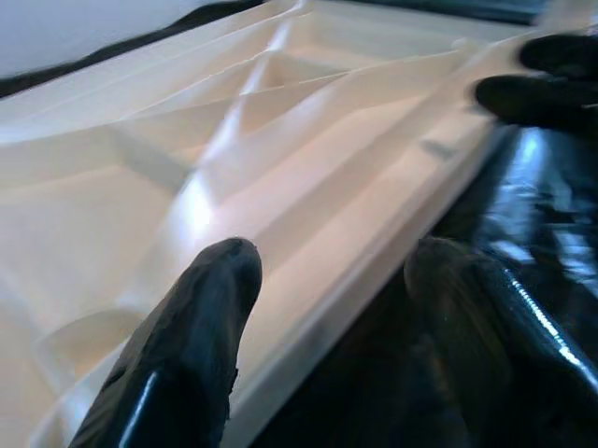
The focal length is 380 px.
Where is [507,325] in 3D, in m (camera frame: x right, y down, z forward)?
(0.033, 0.016, 0.062)

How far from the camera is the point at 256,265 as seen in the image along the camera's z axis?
96mm

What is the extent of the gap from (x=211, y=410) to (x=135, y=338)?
1.8cm

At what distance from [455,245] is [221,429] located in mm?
60

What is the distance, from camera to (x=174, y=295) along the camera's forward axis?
2.77 inches

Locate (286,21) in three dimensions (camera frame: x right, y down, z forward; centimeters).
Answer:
(-1.8, -19.0, 35.0)

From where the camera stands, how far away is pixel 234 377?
0.320 ft

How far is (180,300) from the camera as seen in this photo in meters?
0.068

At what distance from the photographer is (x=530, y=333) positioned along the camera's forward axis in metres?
0.060

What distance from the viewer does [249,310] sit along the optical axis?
0.320 ft

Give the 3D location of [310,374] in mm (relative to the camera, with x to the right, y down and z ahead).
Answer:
(2, 52, 131)

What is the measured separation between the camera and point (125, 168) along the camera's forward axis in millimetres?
224

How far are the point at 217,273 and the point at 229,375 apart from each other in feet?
0.068

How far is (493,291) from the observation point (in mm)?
67

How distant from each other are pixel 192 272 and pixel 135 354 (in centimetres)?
2.0

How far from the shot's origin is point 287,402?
0.413 ft

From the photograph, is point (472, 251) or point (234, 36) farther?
point (234, 36)
